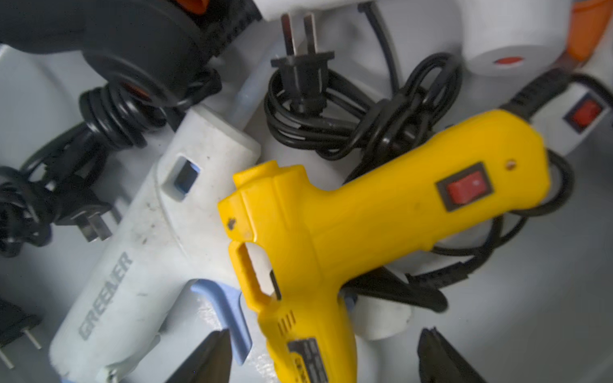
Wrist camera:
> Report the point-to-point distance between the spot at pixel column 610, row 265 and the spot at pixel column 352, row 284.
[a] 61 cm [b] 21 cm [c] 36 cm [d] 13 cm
d
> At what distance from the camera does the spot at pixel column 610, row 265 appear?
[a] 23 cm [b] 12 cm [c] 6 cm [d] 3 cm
b
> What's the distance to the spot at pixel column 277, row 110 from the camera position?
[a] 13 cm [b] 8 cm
a
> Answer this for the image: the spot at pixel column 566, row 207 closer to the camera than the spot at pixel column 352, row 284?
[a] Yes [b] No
b
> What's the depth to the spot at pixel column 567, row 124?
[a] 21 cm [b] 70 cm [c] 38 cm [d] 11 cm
d
